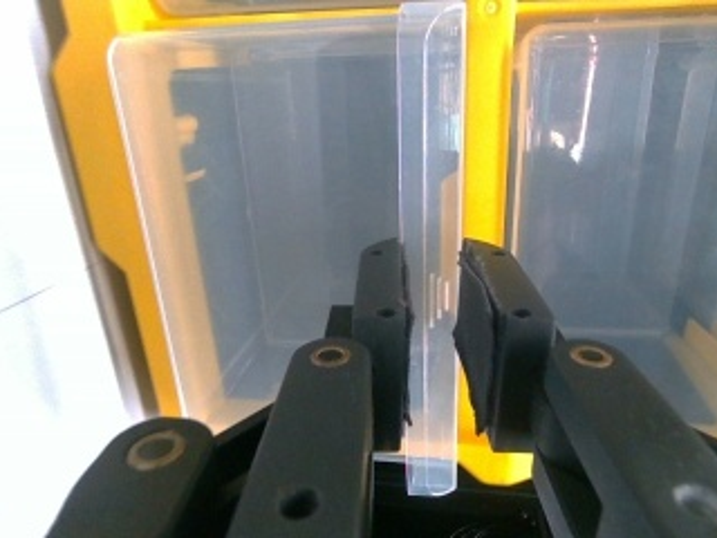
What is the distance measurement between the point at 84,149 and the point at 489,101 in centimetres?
10.9

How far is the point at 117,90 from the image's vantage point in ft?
0.413

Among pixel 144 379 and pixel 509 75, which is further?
pixel 144 379

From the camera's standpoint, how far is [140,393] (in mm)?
171

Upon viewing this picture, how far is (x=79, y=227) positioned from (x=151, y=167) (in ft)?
0.101

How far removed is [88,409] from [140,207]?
0.063m

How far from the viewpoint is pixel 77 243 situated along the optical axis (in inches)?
5.68

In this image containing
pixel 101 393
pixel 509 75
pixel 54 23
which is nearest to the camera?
pixel 509 75

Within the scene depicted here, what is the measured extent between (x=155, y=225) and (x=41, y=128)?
0.118ft

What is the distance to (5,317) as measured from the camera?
4.88 inches

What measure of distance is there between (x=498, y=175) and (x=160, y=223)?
9.5cm

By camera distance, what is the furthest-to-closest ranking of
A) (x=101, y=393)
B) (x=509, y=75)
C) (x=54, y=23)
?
(x=101, y=393), (x=54, y=23), (x=509, y=75)

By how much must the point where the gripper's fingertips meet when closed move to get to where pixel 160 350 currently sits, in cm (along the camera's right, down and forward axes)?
(-7.8, 1.9, 4.4)

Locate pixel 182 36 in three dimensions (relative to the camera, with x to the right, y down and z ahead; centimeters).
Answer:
(-4.0, -5.3, 11.3)

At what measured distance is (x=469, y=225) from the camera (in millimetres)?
116

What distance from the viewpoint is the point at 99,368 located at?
0.505 feet

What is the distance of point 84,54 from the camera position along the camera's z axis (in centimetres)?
12.8

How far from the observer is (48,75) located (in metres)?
0.133

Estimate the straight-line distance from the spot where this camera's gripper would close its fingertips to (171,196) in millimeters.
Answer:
76

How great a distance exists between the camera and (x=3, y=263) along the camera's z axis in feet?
0.404

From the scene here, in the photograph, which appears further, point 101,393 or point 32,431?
point 101,393

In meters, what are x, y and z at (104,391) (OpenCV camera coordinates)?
(-0.078, 0.038, 0.156)

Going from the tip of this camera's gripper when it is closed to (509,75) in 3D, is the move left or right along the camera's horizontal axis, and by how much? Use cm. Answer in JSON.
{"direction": "right", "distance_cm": 1.9}

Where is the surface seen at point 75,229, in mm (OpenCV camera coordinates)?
(-80, -11, 144)

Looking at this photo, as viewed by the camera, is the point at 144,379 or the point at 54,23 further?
the point at 144,379

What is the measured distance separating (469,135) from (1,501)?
0.146 metres

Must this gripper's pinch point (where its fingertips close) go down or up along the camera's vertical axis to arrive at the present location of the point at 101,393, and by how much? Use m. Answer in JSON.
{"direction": "down", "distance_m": 0.032}
